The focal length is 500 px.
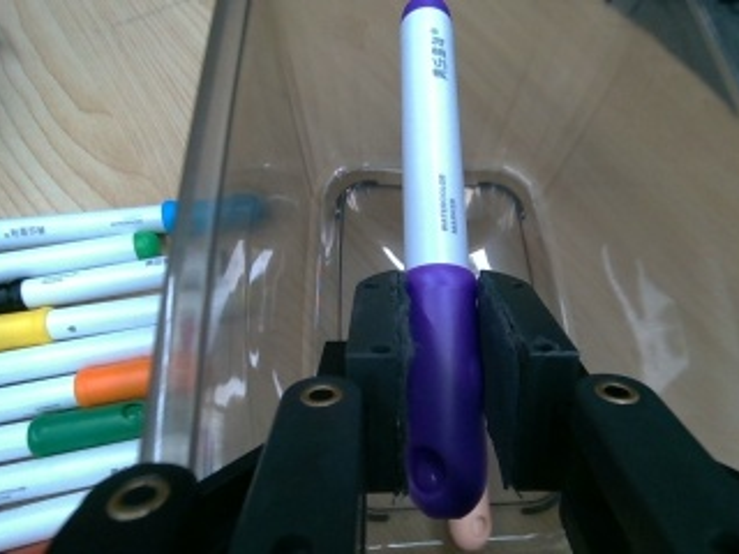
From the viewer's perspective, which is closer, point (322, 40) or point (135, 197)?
point (322, 40)

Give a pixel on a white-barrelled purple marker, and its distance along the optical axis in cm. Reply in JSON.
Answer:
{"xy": [435, 162], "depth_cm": 11.3}

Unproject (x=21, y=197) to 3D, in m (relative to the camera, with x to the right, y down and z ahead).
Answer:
(-0.183, -0.042, 0.274)

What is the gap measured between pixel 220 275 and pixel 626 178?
6.85 inches

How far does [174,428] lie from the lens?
0.328 feet

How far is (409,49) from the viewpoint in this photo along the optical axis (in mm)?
142

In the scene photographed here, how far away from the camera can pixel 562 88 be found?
0.232 m

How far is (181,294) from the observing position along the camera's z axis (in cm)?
11.2

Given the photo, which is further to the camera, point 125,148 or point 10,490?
point 125,148

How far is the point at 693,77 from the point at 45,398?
0.905 ft

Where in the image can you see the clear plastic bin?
[661, 231]

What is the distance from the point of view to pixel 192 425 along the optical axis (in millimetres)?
101

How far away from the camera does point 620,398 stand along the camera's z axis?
0.221 ft

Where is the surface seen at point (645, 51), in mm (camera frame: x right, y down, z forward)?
(106, -87, 186)

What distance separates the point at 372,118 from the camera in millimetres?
261

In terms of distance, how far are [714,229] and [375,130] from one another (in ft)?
0.552

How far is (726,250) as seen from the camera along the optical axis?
15.2 centimetres

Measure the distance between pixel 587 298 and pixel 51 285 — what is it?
0.258 meters

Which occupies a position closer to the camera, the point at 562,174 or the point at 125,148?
the point at 562,174
